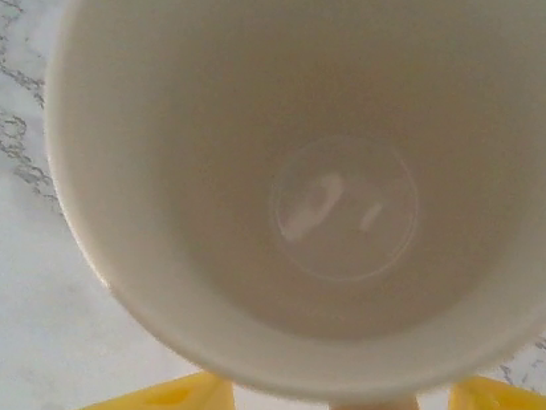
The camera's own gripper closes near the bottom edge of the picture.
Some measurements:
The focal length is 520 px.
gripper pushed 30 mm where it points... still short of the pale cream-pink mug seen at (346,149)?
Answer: Yes.
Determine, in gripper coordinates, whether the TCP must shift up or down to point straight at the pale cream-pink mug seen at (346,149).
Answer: Up.
